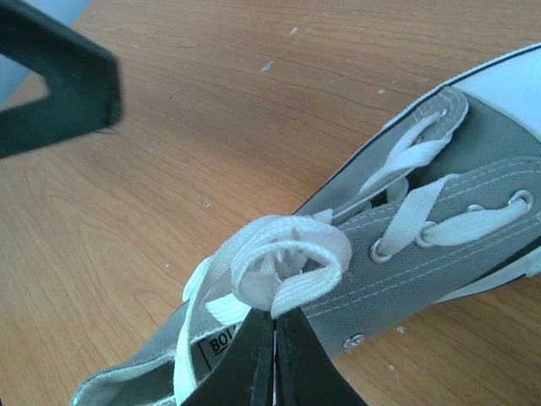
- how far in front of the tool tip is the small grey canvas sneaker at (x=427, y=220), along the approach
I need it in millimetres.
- roughly 25 mm
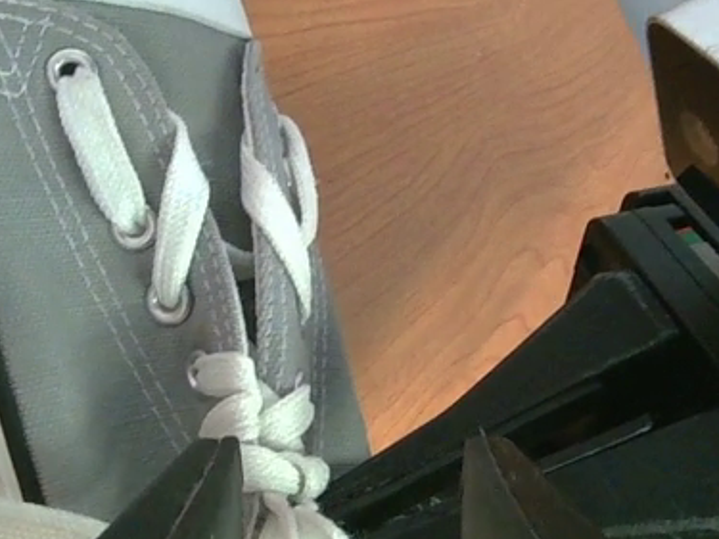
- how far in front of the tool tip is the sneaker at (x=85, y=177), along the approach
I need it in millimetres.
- roughly 61 mm
